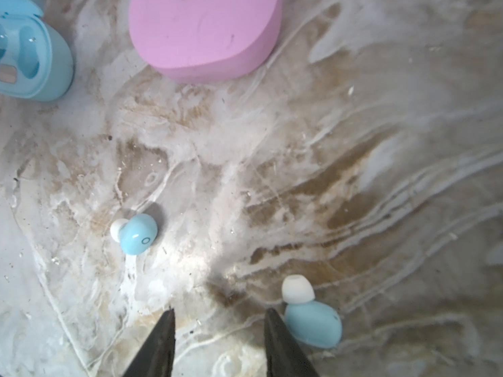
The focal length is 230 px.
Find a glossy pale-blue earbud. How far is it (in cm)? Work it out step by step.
Location: (133, 233)
Endpoints: (131, 218), (139, 253)
Apparent size = sqrt((139 - 131)^2 + (253 - 218)^2) = 36 px
Physical size ≈ 1.7 cm
Depth = focal length * physical size / apparent size = 230 * 1.7 / 36 = 10.9 cm
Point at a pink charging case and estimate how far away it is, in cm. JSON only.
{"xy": [203, 36], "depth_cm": 8.0}
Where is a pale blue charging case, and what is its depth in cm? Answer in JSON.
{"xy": [25, 55], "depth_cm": 12.2}
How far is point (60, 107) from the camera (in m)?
0.139
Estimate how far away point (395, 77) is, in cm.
8.4
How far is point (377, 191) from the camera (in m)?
0.088
